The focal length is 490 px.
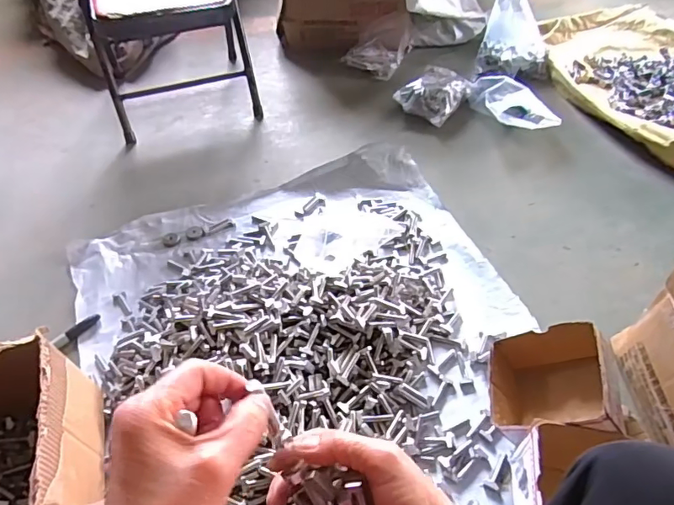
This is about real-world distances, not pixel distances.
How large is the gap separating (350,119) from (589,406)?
2.768 feet

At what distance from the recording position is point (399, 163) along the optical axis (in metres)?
1.043

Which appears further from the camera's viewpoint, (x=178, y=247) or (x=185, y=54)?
(x=185, y=54)

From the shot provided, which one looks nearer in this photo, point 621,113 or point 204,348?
point 204,348

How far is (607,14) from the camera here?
1.448 meters

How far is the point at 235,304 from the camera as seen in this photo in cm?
74.8

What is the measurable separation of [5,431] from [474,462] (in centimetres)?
65.6

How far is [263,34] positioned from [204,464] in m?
1.477

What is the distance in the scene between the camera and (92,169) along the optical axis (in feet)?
3.598

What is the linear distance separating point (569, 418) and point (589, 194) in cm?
52.2

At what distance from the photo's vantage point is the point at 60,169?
110.2 cm

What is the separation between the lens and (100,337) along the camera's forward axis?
82.2 centimetres

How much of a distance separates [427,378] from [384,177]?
0.458 m

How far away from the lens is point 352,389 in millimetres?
699

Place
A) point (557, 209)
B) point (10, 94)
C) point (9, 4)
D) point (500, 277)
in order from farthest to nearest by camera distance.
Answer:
point (9, 4) → point (10, 94) → point (557, 209) → point (500, 277)

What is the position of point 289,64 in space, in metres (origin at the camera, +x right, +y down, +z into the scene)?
(-0.133, -0.524, 1.391)

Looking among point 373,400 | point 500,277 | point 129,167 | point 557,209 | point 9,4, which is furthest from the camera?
point 9,4

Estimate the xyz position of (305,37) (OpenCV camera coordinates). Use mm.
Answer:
(-88, -595, 1383)

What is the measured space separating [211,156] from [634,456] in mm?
993

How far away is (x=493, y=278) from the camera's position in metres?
0.862

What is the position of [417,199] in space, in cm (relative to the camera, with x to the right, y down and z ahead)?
(16.7, -10.9, 100.8)

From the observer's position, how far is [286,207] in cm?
100.3

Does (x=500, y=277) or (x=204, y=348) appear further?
(x=500, y=277)
